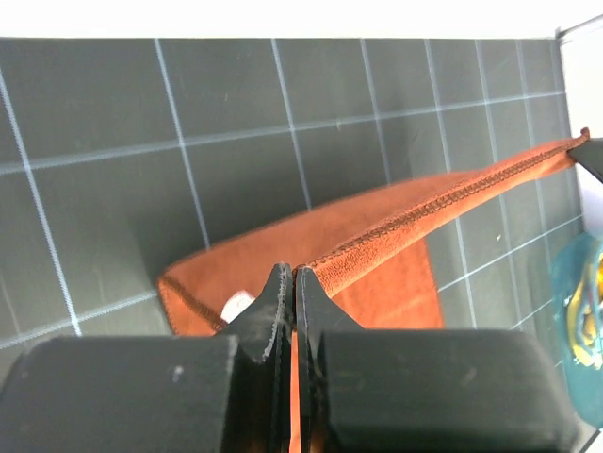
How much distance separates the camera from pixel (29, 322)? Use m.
Close to 0.242m.

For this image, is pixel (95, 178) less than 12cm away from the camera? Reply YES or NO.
NO

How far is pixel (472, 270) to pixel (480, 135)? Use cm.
They're about 18.2cm apart.

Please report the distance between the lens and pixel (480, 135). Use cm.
Close to 49.8cm.

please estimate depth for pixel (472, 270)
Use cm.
I'd estimate 48.6cm.

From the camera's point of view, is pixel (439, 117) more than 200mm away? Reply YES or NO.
YES

